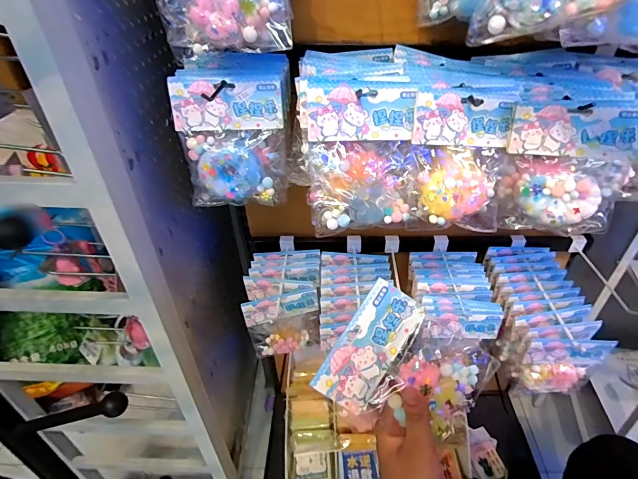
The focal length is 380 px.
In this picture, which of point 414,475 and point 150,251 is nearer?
point 414,475

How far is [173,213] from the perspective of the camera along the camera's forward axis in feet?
2.12

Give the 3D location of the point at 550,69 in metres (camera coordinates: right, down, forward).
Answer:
(0.298, -0.218, 0.466)

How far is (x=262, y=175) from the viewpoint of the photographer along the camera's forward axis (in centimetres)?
49.1

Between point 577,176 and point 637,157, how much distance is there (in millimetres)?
154

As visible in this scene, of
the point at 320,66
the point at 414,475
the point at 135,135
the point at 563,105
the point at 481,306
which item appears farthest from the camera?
the point at 481,306

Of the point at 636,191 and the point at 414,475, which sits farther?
the point at 636,191

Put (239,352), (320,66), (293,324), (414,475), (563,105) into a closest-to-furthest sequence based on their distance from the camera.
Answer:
(414,475) → (563,105) → (320,66) → (293,324) → (239,352)

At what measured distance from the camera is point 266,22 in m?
0.38

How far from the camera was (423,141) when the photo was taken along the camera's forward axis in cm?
41.6

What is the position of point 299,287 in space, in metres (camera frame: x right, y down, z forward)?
(-0.032, 0.084, 0.663)

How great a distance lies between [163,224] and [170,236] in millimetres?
30

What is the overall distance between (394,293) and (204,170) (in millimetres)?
273

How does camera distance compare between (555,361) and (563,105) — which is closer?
(563,105)

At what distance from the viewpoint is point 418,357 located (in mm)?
383

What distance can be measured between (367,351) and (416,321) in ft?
0.19

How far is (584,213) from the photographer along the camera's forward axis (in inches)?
16.58

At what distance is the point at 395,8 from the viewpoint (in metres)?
0.51

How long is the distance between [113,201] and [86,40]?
0.17 metres

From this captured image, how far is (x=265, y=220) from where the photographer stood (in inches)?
28.95

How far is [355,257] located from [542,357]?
0.35 meters

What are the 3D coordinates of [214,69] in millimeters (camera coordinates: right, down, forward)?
(-125, -206, 471)

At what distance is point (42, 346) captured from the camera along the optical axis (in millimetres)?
895
